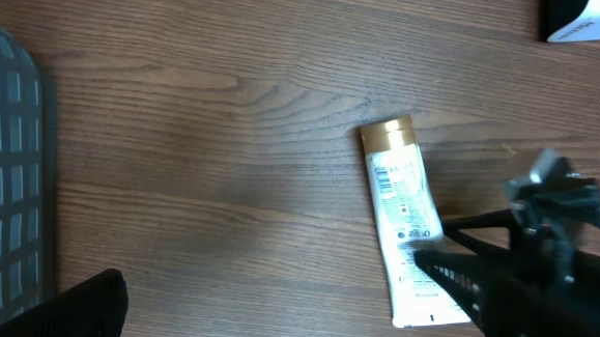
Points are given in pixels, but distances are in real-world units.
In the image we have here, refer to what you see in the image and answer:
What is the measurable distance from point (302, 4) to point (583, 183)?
274 millimetres

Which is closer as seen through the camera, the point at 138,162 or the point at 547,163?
the point at 547,163

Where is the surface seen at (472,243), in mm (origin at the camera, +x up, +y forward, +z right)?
(-68, 306, 157)

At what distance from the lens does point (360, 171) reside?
0.34m

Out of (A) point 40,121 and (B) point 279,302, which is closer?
(A) point 40,121

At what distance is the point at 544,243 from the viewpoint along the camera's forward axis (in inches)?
8.91

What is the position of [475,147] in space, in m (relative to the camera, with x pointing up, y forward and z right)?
(0.022, 0.351, 0.183)

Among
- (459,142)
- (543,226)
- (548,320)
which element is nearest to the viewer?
(548,320)

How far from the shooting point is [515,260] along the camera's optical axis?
241 mm

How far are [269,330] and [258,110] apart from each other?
0.733 feet

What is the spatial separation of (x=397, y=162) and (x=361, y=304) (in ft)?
0.51

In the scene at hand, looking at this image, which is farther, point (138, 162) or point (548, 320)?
point (138, 162)

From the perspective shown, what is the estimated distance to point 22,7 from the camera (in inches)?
12.06

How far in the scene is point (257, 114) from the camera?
0.33 metres

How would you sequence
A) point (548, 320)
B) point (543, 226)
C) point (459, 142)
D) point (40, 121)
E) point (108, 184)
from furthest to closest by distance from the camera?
point (459, 142) → point (108, 184) → point (40, 121) → point (543, 226) → point (548, 320)

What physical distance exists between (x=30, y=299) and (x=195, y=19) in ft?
0.93

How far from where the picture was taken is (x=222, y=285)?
1.105 feet

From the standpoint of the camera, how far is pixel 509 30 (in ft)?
1.14

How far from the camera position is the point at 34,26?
308 mm

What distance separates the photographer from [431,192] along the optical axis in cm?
34.9

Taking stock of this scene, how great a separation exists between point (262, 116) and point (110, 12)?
17.1 cm

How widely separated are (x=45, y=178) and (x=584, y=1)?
1.650ft

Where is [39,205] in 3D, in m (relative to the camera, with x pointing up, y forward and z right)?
(-0.032, 0.289, -0.226)
